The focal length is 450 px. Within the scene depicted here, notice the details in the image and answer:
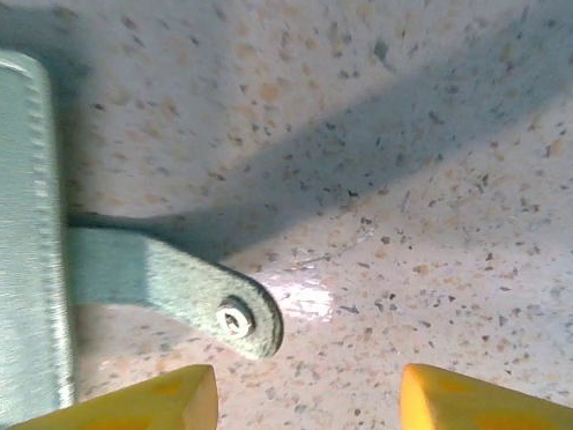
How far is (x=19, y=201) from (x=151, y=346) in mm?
53

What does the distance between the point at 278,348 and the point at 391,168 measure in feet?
0.199

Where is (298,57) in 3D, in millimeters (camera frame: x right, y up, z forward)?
(3, 36, 104)

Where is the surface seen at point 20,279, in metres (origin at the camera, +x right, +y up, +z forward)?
(-0.067, -0.016, 0.114)

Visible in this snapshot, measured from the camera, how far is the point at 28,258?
11.3 cm

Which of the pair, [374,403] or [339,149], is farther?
[374,403]

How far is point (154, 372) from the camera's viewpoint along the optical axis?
0.135 meters

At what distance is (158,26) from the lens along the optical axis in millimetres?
102

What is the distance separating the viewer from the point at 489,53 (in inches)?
4.05

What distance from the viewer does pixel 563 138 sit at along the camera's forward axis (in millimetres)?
110

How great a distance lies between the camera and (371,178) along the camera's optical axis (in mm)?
114

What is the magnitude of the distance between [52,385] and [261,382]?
0.192 ft

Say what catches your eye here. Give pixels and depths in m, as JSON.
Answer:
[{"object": "metal snap", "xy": [233, 317], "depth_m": 0.121}]

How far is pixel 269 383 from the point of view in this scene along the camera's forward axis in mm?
136

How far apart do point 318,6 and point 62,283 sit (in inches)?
3.63

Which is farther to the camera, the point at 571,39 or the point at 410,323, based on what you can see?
the point at 410,323

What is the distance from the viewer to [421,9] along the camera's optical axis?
0.328 feet
